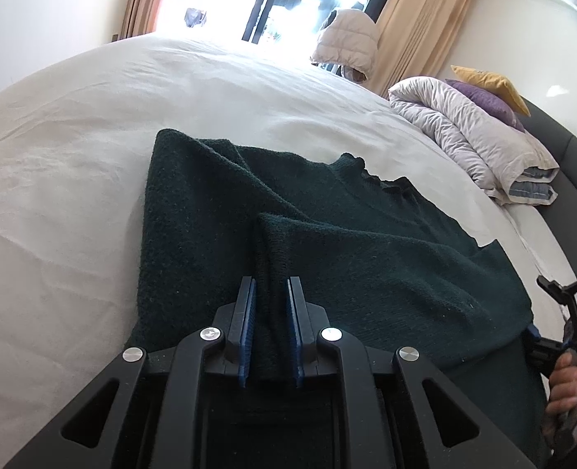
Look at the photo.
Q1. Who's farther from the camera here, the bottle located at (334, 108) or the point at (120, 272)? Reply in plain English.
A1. I don't see any bottle in this image.

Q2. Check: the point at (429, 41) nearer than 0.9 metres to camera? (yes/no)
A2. No

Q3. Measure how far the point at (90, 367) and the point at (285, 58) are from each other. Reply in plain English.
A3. Close to 1.248 metres.

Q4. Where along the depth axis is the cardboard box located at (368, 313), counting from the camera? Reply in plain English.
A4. There isn't a cardboard box in this view.

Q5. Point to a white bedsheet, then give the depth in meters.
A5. (71, 169), 0.120 metres

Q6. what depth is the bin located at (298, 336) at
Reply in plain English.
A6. I don't see any bin in this image.

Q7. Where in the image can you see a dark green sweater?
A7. (236, 210)

